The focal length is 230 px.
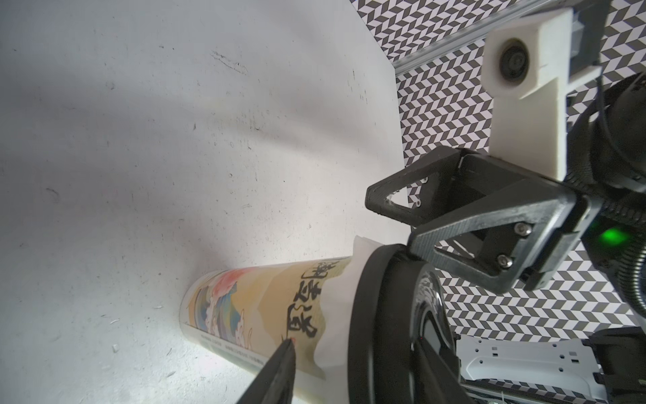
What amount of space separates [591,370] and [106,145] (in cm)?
63.1

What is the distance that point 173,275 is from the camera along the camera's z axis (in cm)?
18.3

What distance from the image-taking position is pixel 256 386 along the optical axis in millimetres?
66

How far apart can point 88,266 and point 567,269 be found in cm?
89.5

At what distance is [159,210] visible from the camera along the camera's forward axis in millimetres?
178

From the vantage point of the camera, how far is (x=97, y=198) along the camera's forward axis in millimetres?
150

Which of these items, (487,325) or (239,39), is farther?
(487,325)

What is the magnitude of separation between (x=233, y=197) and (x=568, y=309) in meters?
0.852

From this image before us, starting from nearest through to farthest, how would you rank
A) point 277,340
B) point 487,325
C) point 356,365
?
point 356,365 < point 277,340 < point 487,325

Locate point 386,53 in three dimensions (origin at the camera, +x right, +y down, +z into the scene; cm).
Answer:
(15.2, -46.8, 70.5)

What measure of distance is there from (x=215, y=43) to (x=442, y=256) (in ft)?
0.913

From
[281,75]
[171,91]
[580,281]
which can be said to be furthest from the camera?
[580,281]

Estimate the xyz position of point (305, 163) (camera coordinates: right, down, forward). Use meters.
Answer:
(-0.046, -0.068, 0.333)

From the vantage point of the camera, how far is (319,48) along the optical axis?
1.287ft

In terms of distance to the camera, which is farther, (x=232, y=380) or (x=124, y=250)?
(x=232, y=380)

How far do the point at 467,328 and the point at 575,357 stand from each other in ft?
1.335

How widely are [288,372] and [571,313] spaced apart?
0.848 metres

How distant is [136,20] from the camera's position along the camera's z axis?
0.175 m

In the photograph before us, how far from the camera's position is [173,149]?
0.190 metres

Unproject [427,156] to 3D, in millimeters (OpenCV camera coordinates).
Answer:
(68, -40, 171)

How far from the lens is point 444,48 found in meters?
0.685

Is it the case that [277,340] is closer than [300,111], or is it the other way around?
[277,340]

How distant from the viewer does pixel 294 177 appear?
1.017ft
